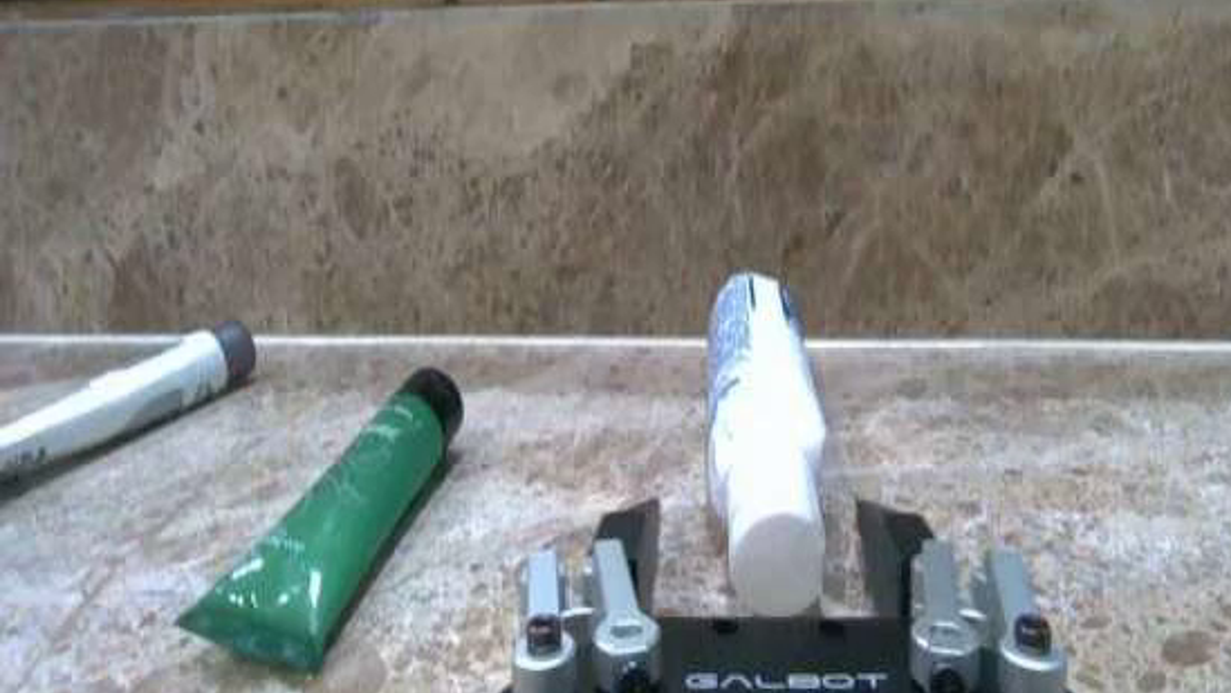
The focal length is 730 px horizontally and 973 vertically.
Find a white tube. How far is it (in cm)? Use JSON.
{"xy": [756, 407], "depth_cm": 21.8}
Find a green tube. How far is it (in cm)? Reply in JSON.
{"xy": [335, 532], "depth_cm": 21.0}
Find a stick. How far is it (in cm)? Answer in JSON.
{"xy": [113, 398], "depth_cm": 28.7}
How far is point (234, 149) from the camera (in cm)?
35.8
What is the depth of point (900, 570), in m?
0.154
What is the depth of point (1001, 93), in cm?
32.2
